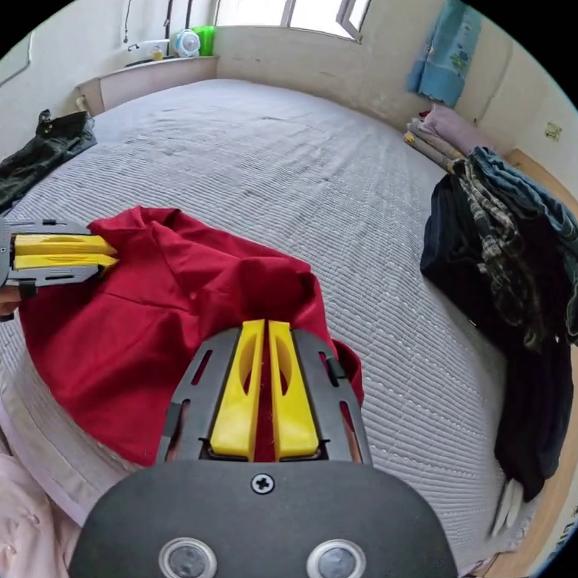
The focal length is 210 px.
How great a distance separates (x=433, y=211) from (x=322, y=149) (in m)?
0.35

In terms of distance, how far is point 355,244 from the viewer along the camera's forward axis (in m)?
0.34

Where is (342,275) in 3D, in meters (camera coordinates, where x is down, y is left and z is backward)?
(-0.020, -0.074, -0.291)

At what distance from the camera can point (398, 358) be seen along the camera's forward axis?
0.24 m

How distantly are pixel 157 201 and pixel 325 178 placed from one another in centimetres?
35.0

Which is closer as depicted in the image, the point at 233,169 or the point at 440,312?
the point at 440,312

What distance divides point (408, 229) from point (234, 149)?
0.44m

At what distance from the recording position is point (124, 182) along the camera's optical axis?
31.1 cm

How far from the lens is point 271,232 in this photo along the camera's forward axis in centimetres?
30.5

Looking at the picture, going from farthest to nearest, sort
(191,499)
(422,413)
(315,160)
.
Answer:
1. (315,160)
2. (422,413)
3. (191,499)

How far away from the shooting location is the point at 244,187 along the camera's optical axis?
0.36m

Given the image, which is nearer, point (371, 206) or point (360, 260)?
point (360, 260)

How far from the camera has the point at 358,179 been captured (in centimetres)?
48.9

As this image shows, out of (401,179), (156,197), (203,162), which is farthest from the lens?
(401,179)

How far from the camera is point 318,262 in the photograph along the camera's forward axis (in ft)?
0.97

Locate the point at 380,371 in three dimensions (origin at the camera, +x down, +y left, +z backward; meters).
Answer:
(0.095, -0.111, -0.226)

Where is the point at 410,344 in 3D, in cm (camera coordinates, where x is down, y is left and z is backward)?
(7.1, -17.3, -26.1)

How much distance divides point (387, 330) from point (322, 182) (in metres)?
0.34

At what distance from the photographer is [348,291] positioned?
0.912ft

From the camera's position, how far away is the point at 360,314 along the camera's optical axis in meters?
0.26

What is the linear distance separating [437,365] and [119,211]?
554mm

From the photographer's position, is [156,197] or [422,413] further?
[156,197]

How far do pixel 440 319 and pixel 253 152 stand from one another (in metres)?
0.52
